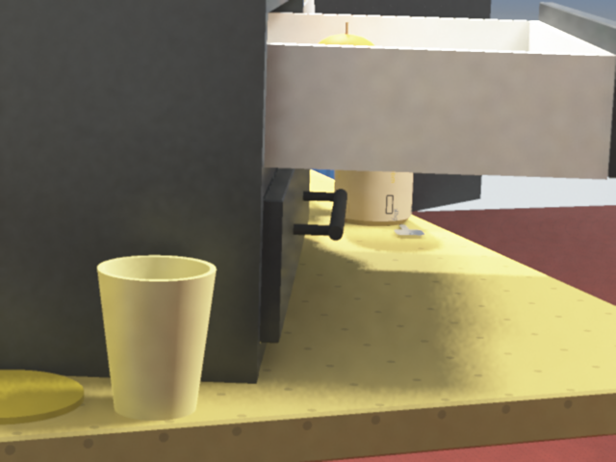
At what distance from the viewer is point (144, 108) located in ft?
2.848

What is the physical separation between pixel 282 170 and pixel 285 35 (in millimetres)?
306

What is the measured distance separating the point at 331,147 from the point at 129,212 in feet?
0.417

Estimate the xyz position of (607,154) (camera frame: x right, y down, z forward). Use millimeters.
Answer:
(179, -46, 890)

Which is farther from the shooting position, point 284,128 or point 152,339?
point 284,128

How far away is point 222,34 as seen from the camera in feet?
2.816

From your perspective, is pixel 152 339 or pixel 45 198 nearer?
pixel 152 339

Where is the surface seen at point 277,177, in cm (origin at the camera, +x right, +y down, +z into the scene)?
(-2.0, -3.6, 99.0)

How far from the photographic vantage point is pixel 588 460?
3178 mm

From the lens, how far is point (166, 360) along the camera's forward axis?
81.2 centimetres

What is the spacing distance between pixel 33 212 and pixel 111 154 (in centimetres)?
5.9

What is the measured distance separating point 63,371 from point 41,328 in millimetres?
29

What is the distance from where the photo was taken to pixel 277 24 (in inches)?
50.99

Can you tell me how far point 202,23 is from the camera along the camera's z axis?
85.8cm

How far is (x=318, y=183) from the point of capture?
1.665 metres

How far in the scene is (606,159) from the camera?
0.890 m

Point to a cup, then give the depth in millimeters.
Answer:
[156, 332], 806 millimeters
